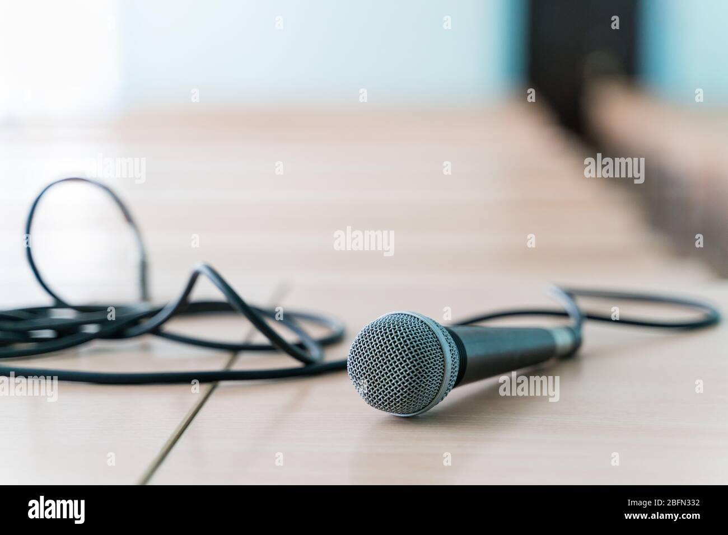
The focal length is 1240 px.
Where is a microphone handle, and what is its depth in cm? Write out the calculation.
Position in the image: (507, 348)
Endpoints: (460, 355), (577, 340)
Apparent size = √((577 − 460)² + (355 − 340)²) = 118 px
Physical size ≈ 6.5 cm
Distance from the camera = focal length × physical size / apparent size = 1240 × 6.5 / 118 = 68.3 cm
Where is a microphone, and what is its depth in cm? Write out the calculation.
Position in the image: (441, 357)
Endpoints: (349, 370), (580, 338)
Apparent size = √((580 − 349)² + (370 − 338)²) = 233 px
Physical size ≈ 11.8 cm
Distance from the camera = focal length × physical size / apparent size = 1240 × 11.8 / 233 = 62.8 cm
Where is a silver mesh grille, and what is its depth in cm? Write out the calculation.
Position in the image: (400, 363)
Endpoints: (346, 366), (458, 362)
Apparent size = √((458 − 346)² + (366 − 362)²) = 112 px
Physical size ≈ 5.6 cm
Distance from the camera = focal length × physical size / apparent size = 1240 × 5.6 / 112 = 62.0 cm
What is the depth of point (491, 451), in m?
0.60
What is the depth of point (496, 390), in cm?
69.3
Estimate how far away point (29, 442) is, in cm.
61.3
